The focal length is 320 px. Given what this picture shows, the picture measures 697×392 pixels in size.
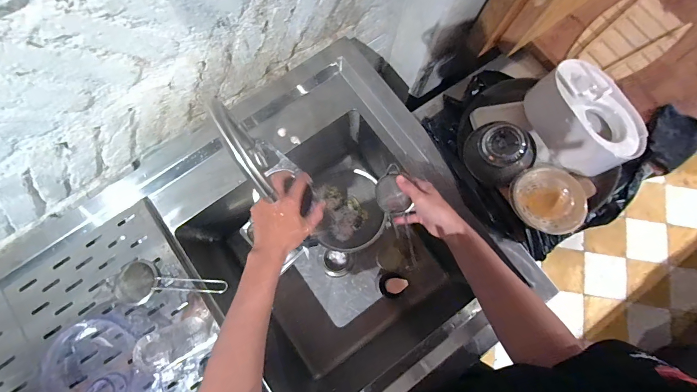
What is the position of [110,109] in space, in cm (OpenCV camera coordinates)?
(-43.4, -15.8, 58.1)

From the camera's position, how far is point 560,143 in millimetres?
636

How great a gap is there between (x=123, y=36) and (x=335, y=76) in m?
0.412

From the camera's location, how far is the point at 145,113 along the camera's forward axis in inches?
25.20

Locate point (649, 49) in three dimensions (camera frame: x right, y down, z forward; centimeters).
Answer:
(69.9, -34.1, 74.1)

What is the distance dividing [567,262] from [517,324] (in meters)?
1.221

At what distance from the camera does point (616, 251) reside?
4.756 feet

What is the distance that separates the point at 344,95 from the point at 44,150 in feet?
1.900

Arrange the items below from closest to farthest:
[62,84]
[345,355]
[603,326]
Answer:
1. [62,84]
2. [345,355]
3. [603,326]

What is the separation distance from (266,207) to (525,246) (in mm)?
524

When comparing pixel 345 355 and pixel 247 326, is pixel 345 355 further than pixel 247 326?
Yes

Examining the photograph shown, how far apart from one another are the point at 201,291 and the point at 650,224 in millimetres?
1843

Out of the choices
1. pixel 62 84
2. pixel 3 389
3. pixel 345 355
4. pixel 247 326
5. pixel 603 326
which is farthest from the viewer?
pixel 603 326

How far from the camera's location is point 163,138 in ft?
2.420

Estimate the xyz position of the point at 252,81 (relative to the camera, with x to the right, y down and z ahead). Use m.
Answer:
(-0.231, -0.275, 0.768)

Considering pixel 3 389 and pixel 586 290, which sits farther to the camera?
pixel 586 290

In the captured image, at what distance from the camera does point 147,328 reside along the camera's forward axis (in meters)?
0.625

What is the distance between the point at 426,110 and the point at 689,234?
1.554 metres

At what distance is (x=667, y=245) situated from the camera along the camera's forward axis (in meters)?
1.432

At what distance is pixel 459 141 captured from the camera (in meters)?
0.724

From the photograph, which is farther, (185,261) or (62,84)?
(185,261)

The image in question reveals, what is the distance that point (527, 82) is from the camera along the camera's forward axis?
2.473ft

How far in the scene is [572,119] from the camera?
0.600 metres
